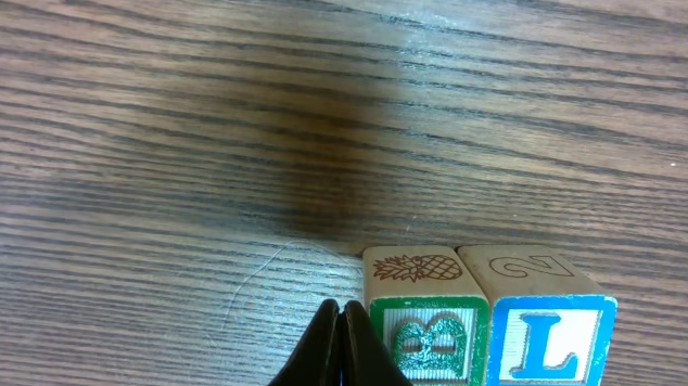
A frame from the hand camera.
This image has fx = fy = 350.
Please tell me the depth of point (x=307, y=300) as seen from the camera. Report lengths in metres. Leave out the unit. 0.12
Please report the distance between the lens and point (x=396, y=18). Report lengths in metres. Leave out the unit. 0.10
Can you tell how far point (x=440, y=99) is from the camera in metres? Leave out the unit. 0.10
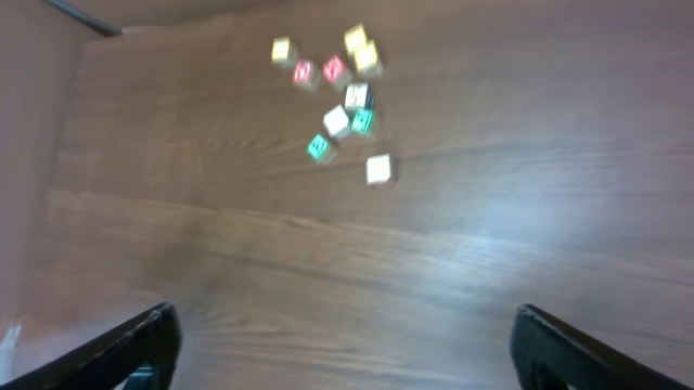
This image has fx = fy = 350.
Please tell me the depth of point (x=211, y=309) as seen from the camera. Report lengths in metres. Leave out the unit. 0.57
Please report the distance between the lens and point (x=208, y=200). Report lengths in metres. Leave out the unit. 0.61
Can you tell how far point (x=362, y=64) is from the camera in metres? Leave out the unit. 0.49
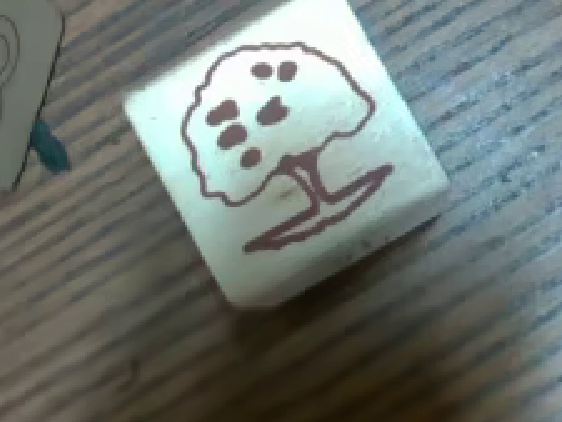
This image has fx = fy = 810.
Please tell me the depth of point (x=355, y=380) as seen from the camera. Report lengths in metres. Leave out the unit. 0.12
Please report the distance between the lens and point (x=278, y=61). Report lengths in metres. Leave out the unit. 0.10
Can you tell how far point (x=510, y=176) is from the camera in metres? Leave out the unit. 0.12
